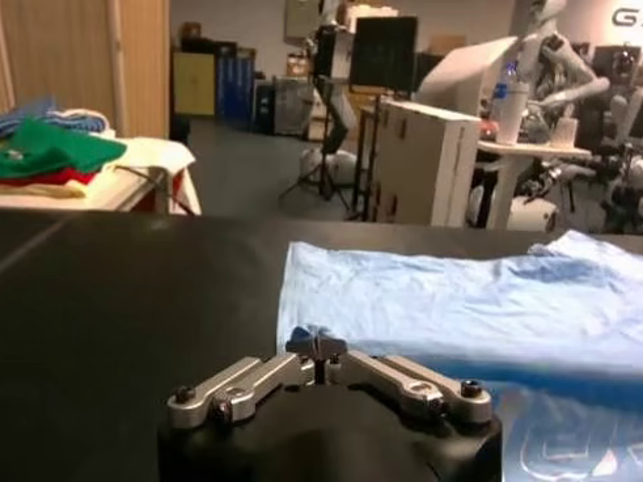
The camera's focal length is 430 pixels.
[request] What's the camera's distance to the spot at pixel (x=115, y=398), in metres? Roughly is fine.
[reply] Roughly 0.28 m from the viewpoint.
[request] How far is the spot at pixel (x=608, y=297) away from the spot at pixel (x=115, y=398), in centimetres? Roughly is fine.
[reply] That's roughly 47 cm.
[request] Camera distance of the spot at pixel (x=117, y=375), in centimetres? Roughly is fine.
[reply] I'd say 30 cm.
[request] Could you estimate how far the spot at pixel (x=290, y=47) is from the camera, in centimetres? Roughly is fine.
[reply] Its depth is about 670 cm.
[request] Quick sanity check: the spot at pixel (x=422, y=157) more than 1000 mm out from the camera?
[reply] Yes
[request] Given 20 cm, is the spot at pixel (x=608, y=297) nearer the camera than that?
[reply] No
